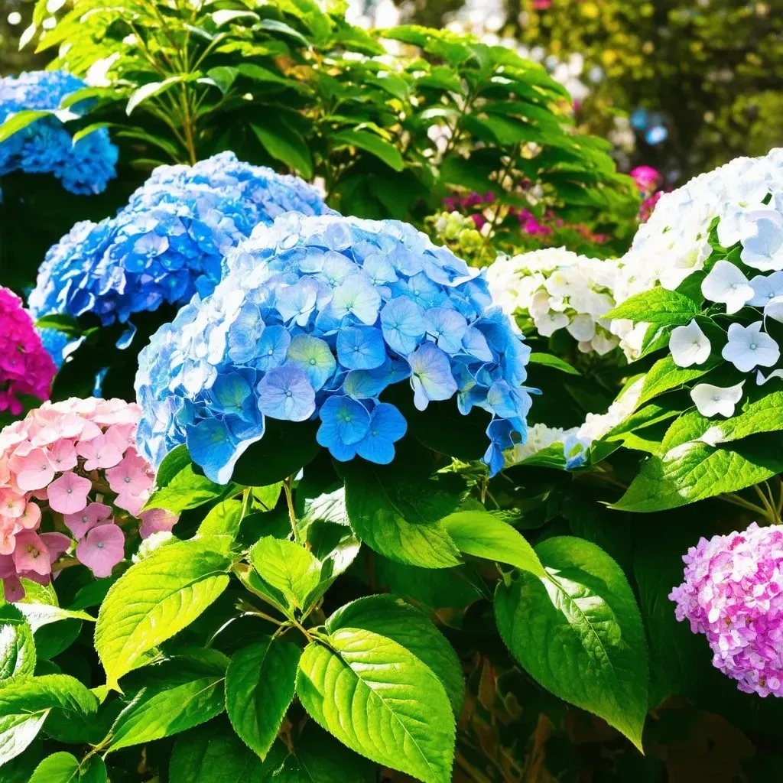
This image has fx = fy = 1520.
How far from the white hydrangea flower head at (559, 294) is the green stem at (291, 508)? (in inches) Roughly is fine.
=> 12in
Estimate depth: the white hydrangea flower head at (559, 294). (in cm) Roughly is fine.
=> 97cm
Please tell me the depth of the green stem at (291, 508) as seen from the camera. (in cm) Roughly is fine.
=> 72cm
